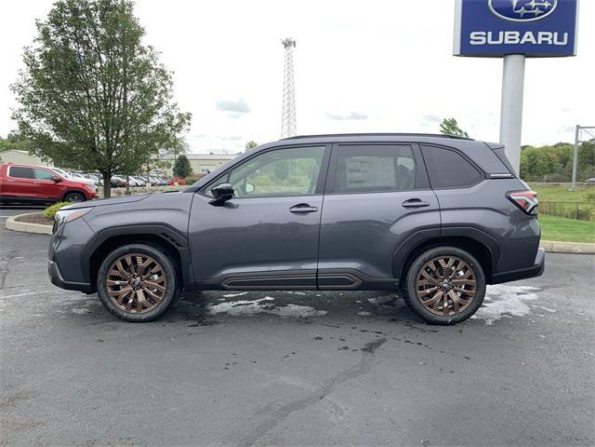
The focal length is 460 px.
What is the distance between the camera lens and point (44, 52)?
38.8 feet

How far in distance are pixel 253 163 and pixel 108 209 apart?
149 centimetres

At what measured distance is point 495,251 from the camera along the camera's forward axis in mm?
4496

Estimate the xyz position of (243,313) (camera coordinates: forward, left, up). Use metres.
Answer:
(4.93, 0.58, -0.96)

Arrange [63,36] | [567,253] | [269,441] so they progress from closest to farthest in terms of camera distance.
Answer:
[269,441], [567,253], [63,36]

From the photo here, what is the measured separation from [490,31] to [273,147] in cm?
1053

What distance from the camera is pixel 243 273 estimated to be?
4445 millimetres

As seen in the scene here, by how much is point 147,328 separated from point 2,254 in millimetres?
5439

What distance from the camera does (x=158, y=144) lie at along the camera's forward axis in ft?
43.1

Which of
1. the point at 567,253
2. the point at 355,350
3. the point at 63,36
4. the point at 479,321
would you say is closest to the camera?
the point at 355,350

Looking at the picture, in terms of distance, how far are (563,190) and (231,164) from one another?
5145cm

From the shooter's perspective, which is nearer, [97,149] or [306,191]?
[306,191]

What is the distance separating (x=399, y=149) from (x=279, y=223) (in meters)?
1.44

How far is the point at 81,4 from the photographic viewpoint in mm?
11961

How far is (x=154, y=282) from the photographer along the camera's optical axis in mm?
4535

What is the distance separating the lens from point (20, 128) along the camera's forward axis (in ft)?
39.7

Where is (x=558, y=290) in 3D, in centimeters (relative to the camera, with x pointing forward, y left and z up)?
(602, -341, -87)

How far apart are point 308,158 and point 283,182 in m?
0.36

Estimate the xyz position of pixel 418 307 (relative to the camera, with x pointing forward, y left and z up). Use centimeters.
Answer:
(453, -119, -83)

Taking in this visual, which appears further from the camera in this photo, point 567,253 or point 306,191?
point 567,253

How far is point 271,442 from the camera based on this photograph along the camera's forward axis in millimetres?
2557

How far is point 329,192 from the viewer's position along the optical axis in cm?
452

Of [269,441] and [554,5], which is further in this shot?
[554,5]
